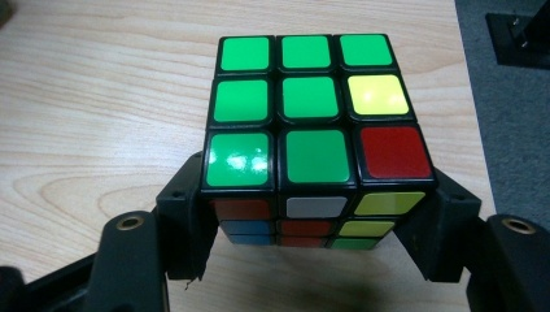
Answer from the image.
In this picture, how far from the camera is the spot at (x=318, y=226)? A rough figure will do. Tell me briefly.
Its depth is about 8 cm.
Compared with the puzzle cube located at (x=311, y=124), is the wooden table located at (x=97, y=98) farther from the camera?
Yes
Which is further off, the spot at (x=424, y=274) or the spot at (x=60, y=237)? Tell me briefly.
The spot at (x=60, y=237) is the more distant one.
